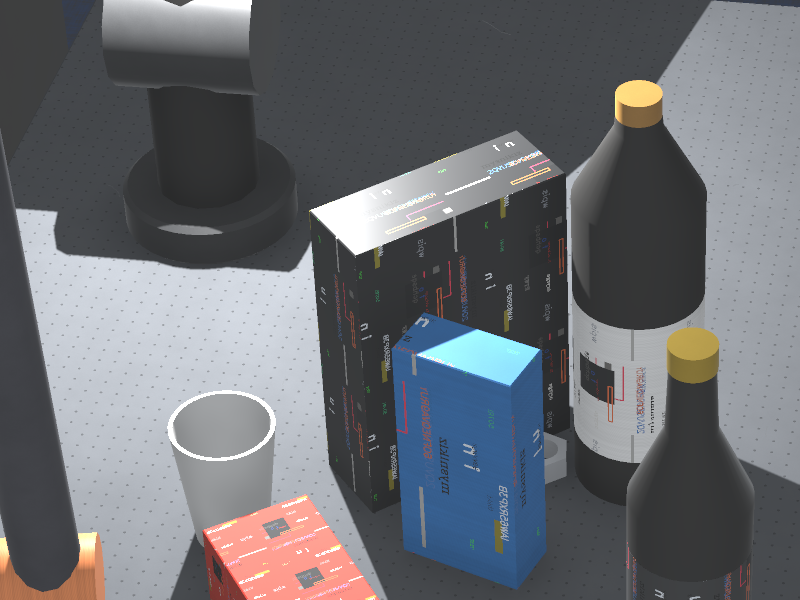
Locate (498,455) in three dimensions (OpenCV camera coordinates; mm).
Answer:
(63, 100, 1993)

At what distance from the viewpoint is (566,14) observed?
8.541ft

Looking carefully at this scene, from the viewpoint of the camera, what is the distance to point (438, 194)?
2.036 m

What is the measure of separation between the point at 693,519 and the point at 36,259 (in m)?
0.730

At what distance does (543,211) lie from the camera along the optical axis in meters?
2.056

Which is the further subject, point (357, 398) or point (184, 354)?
point (184, 354)

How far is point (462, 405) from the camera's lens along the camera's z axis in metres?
1.983

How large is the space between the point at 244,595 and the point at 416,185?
11.57 inches

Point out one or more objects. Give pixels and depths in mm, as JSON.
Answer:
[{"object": "bottle", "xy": [690, 491], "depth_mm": 1812}]

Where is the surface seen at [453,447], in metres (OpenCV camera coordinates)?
(0.035, 0.095, 2.010)

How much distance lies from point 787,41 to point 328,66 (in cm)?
37.8

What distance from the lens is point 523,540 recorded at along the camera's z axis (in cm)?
204.4

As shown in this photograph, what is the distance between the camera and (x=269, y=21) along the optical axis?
7.539ft

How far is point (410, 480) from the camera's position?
2.051 meters

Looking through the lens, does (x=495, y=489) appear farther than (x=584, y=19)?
No

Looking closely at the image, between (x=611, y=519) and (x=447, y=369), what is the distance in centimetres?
20.8

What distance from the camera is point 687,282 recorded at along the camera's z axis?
201.3cm

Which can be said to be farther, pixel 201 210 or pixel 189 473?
pixel 201 210
